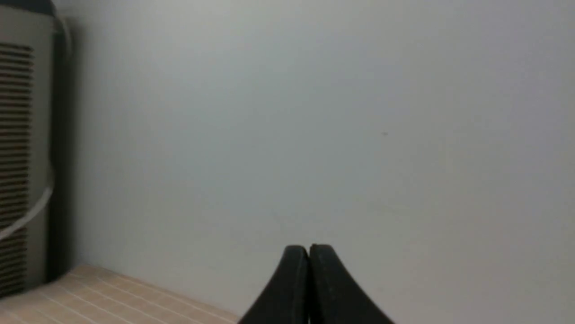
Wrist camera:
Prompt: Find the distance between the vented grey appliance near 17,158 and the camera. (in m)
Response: The vented grey appliance near 17,158 sits about 0.814 metres away.

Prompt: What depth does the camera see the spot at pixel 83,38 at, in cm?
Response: 86.2 centimetres or so.

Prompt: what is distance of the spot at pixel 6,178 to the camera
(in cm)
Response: 80.0 centimetres or so.

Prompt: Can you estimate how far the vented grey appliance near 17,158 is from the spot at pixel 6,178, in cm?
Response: About 4.5 centimetres apart.

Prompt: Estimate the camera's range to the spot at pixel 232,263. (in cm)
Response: It's 75.2 centimetres away.

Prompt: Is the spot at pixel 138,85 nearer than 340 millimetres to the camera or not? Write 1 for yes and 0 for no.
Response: 0

